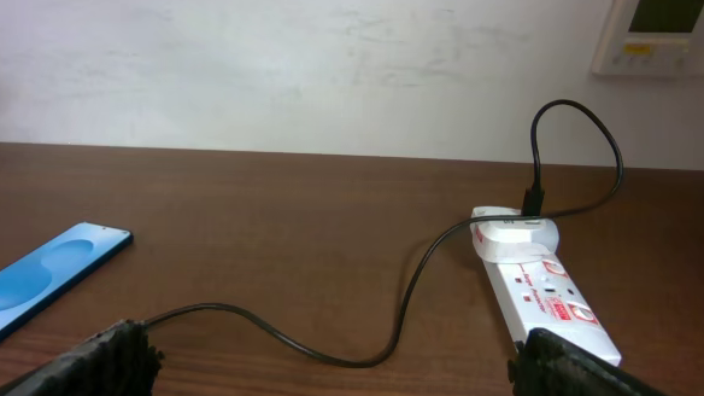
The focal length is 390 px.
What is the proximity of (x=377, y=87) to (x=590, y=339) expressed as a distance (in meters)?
0.418

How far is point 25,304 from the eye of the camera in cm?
31.0

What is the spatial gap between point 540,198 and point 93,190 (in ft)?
1.741

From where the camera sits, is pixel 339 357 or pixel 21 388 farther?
pixel 339 357

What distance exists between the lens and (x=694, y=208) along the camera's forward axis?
52.8 centimetres

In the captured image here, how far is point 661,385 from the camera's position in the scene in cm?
28.7

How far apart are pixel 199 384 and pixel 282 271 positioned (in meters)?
0.131

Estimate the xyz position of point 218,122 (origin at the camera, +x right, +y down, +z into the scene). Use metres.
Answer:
(-0.210, -0.119, 0.611)

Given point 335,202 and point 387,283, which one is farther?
point 335,202

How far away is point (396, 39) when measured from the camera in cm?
54.8

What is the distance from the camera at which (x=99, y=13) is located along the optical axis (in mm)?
536

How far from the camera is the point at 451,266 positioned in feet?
1.297

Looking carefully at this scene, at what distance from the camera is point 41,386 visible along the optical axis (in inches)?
2.35

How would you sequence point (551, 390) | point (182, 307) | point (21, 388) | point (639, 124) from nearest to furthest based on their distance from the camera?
1. point (21, 388)
2. point (551, 390)
3. point (182, 307)
4. point (639, 124)

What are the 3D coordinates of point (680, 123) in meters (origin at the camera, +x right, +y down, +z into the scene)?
(0.493, -0.111, 0.600)

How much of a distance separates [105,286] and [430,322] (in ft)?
0.955

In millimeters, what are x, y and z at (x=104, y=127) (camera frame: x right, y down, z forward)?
(-402, -114, 617)

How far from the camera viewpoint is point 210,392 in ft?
0.858

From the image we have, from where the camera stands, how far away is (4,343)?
286 millimetres

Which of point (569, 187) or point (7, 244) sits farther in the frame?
point (569, 187)

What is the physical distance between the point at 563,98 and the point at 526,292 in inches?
14.97

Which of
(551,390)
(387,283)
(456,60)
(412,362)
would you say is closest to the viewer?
(551,390)

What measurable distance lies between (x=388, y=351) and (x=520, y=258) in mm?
150
